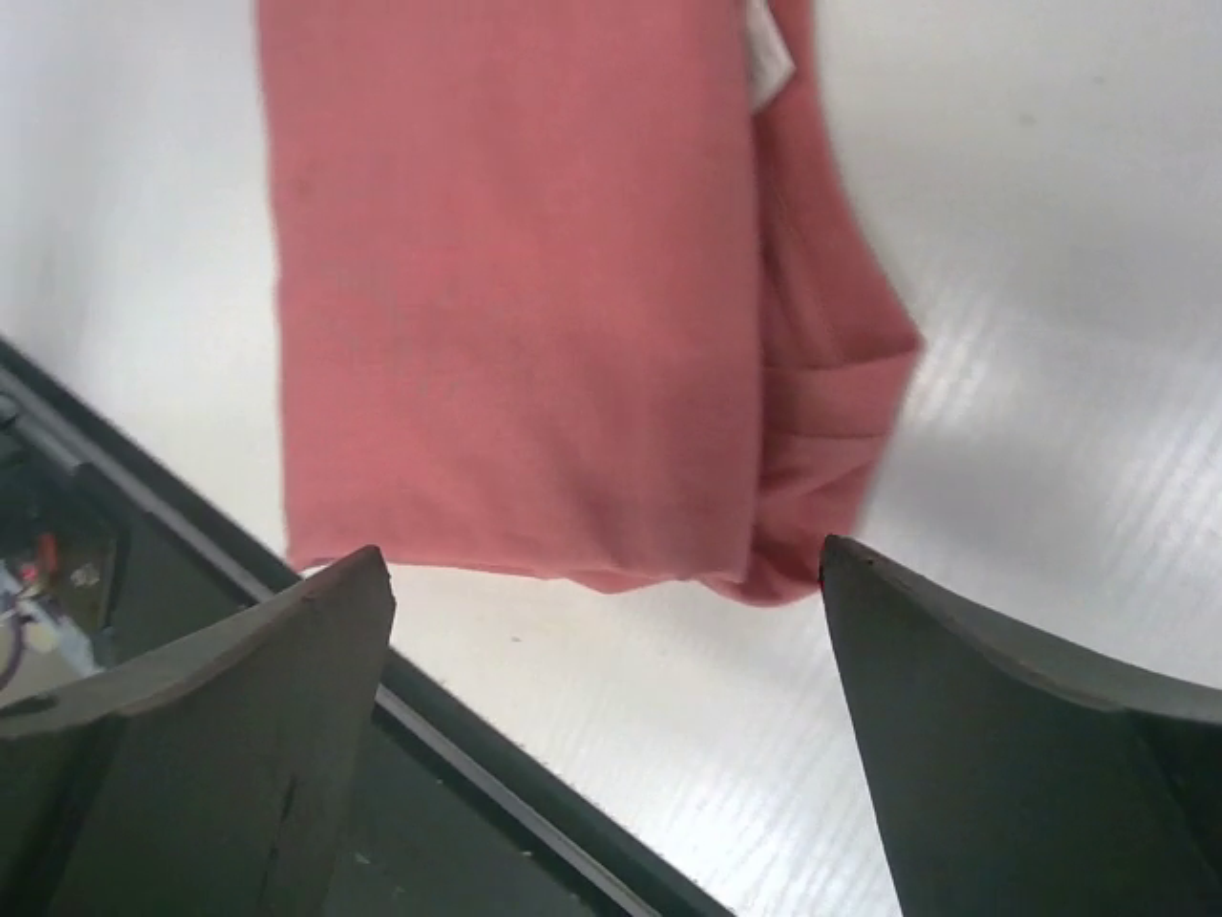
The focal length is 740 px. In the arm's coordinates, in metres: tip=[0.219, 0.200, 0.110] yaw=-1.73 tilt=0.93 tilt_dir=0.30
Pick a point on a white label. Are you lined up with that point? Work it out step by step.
White label: at (770, 58)
Going straight down, the gripper lands at: (748, 514)
Gap right in the image ≈ 0.001 m
Gap up in the image ≈ 0.137 m
Image right, in the arm's axes = (cos(yaw), sin(yaw)) = (cos(-1.73), sin(-1.73)) = (-0.159, -0.987)
Image up, in the arm's axes = (-sin(yaw), cos(yaw)) = (0.987, -0.159)
Move = gap right × image right + gap up × image up = 0.001 × (-0.159, -0.987) + 0.137 × (0.987, -0.159) = (0.135, -0.023) m
New position = tip + move = (0.219, 0.200) + (0.135, -0.023) = (0.354, 0.177) m
Distance to move = √(0.135² + (-0.023)²) = 0.137 m
Lined up (within 0.02 m)? 0.137 ≥ 0.02, so no
